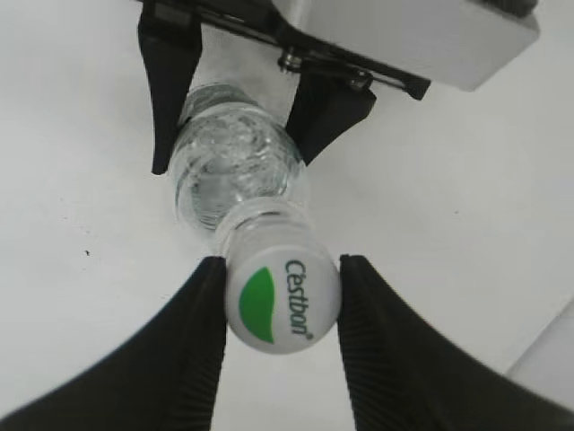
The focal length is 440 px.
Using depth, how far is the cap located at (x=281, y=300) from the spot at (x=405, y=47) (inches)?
2.8 in
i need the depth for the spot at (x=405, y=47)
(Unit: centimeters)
11.2 cm
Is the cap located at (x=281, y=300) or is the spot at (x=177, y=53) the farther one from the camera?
the spot at (x=177, y=53)
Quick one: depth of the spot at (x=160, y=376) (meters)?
0.068 m
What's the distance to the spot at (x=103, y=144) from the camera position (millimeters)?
267 mm
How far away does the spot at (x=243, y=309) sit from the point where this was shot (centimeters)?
11.0 cm
